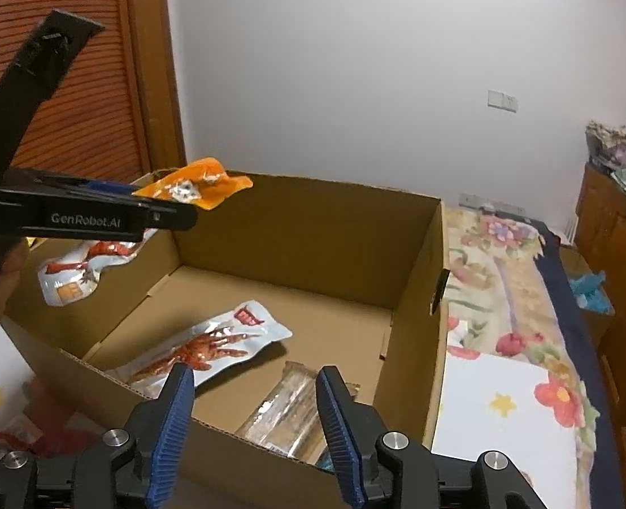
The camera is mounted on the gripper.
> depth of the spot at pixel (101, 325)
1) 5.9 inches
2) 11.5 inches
2) 11.5 inches
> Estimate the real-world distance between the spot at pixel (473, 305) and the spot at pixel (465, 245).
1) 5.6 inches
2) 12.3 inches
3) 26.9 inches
2) 12.3 inches
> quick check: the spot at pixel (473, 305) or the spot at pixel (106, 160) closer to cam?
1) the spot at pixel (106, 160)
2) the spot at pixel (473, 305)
2) the spot at pixel (473, 305)
